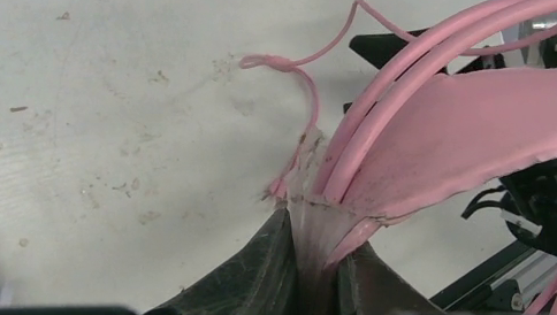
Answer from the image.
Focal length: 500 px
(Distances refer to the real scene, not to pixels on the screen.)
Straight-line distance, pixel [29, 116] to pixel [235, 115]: 18.9 centimetres.
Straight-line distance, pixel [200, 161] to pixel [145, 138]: 5.7 centimetres.
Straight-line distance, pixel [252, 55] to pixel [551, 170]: 32.7 centimetres.
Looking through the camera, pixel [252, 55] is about 55.6 centimetres away.
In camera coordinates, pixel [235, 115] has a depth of 53.6 centimetres.
